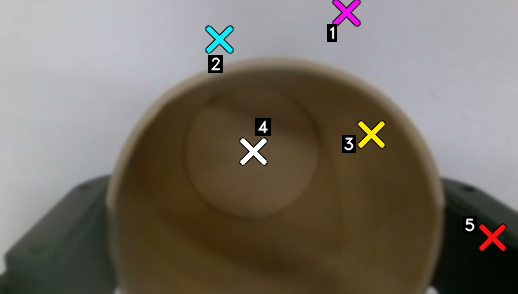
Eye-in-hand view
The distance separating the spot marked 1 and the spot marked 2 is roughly 0.06 m.
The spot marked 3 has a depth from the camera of 0.10 m.
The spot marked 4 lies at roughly 0.17 m from the camera.
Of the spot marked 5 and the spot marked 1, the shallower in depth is the spot marked 5.
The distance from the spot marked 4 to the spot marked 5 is 0.11 m.
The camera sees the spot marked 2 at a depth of 0.20 m.
